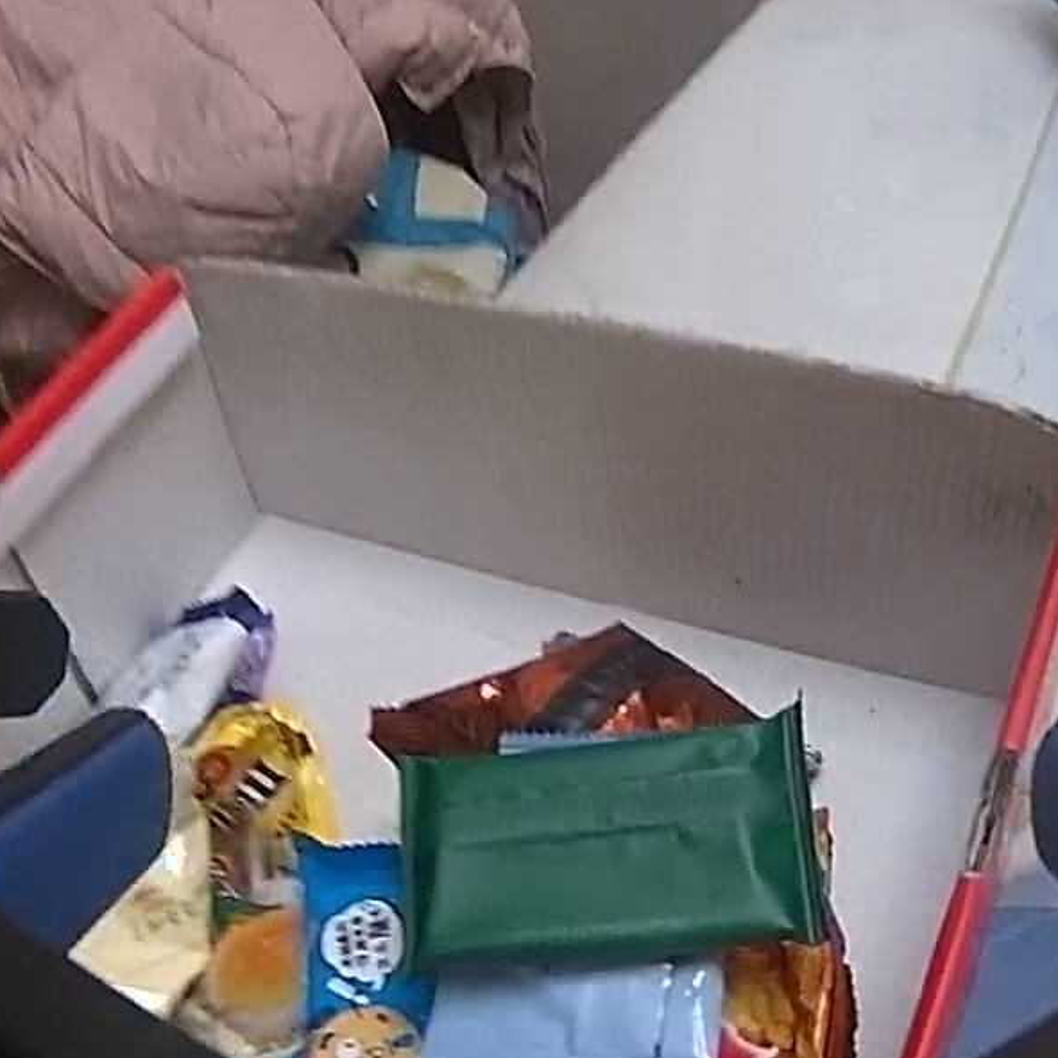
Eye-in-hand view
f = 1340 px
How far is the green packet located at (639,847) from me, looking through this camera? Reply in plain English.
I'd say 0.248 m.
Along its longest axis, how long is the green packet located at (639,847)? Reply in plain English.
Roughly 0.082 m.
